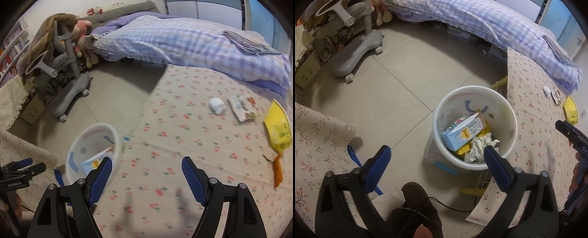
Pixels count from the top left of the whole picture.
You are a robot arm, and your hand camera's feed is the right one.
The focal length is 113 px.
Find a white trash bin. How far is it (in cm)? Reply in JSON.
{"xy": [475, 126], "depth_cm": 27.7}
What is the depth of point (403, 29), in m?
0.88
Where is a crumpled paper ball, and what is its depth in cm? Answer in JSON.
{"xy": [480, 148], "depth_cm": 24.6}
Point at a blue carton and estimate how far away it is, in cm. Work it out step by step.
Location: (463, 133)
Opposite edges: (458, 122), (470, 140)
Size in the image = √((470 − 458)² + (140 − 122)²) = 22 px
Actual size ≈ 5.2 cm
Distance from the camera = focal length × actual size ÷ size in the image = 113 × 5.2 ÷ 22 = 26.7 cm
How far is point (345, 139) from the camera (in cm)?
34.6
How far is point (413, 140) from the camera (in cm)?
49.7
